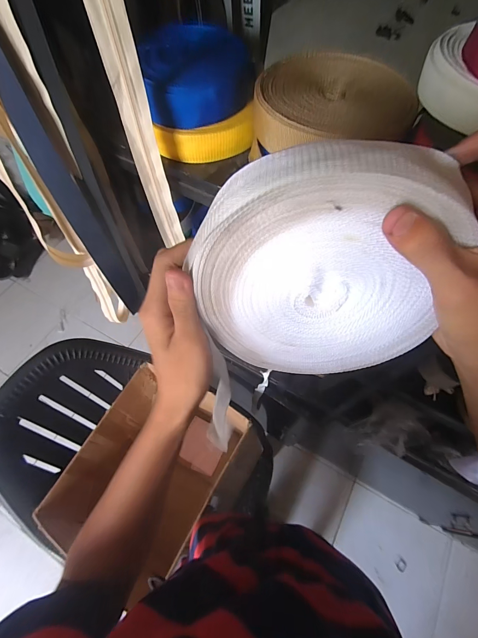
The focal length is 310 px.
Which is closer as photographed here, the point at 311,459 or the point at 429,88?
the point at 429,88

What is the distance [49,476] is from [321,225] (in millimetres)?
992

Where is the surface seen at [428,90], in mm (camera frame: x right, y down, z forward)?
(155, -187, 255)

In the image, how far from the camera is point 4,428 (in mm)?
766

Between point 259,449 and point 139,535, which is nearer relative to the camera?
point 139,535

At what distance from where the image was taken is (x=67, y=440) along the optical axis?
0.880 meters

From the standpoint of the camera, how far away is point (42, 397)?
82.9 cm

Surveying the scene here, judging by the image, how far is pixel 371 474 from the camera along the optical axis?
1307 mm

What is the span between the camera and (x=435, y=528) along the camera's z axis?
3.895 ft

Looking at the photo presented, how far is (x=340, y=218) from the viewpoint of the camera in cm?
16.5

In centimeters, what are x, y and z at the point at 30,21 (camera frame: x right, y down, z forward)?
(-19.2, -27.4, 28.8)

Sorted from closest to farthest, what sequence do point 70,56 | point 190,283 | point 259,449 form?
point 190,283
point 70,56
point 259,449

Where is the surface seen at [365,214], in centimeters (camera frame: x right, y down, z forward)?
(6.6, -5.4, 16.2)

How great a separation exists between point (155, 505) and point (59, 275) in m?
1.709

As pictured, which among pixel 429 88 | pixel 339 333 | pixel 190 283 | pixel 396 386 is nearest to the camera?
pixel 190 283

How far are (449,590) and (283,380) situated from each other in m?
1.080

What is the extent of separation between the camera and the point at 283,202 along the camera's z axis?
0.526 ft

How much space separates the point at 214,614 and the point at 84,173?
49.5 cm

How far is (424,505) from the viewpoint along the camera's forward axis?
1.221 meters

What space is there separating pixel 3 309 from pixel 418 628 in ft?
7.505

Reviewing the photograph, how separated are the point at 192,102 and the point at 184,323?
0.879ft

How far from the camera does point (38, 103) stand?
0.332 meters
